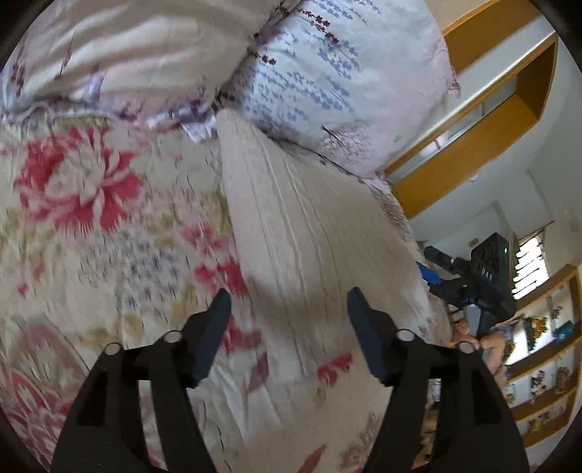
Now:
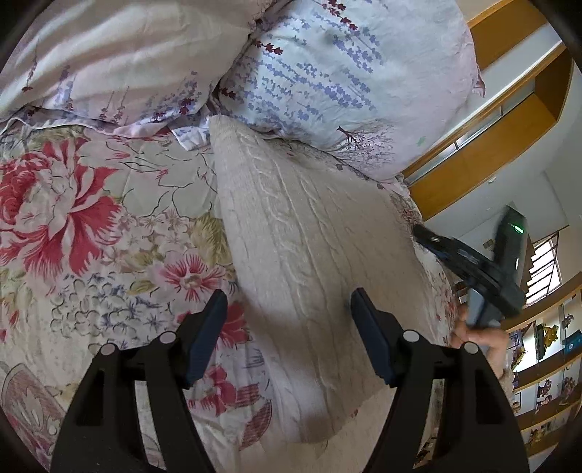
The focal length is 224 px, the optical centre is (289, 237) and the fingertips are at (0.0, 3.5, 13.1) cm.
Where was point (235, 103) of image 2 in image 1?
[235, 106]
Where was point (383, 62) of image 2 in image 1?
[361, 70]
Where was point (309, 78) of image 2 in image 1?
[297, 85]
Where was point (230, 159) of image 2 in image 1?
[232, 153]
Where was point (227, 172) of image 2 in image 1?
[230, 163]
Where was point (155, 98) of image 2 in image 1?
[172, 97]
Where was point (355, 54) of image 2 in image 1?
[337, 64]
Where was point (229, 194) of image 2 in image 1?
[231, 182]
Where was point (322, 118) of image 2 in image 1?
[308, 119]
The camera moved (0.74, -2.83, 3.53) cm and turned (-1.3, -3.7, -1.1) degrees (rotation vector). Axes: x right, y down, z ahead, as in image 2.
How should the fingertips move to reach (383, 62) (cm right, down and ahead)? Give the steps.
Same point in image 1: (361, 70)
Lens distortion: too large to triangulate
Depth ≈ 18.4 cm
Right of the camera ≈ 11.0 cm
Down from the camera ≈ -20.5 cm
Offset = (right, down, depth) - fingertips = (11.0, -20.5, 18.4) - (0.0, 3.5, 13.1) = (11.0, -24.0, 5.3) cm
Between the fingers? no
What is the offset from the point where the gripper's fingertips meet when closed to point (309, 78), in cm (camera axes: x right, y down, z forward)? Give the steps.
Same point in image 1: (297, 85)
Lens distortion: too large to triangulate
Depth ≈ 19.3 cm
Right of the camera ≈ 2.1 cm
Down from the camera ≈ -16.9 cm
Offset = (right, down, depth) - fingertips = (2.1, -16.9, 19.3) - (0.0, 3.5, 13.1) = (2.1, -20.4, 6.2) cm
Between the fingers? no
